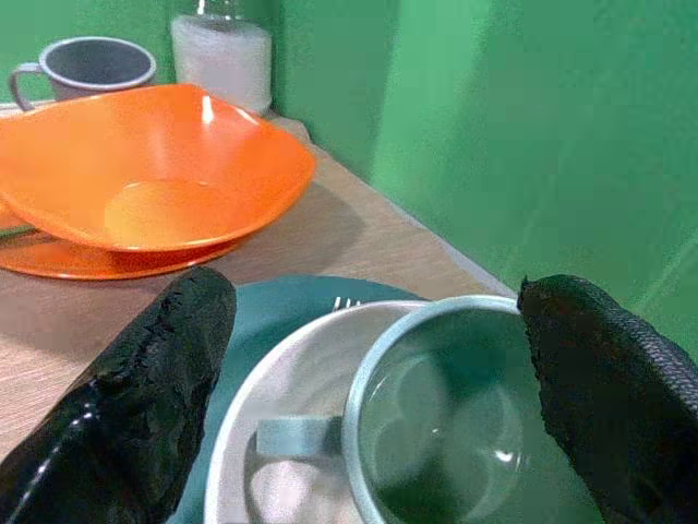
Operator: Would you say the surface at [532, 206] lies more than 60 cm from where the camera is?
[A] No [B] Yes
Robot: [A] No
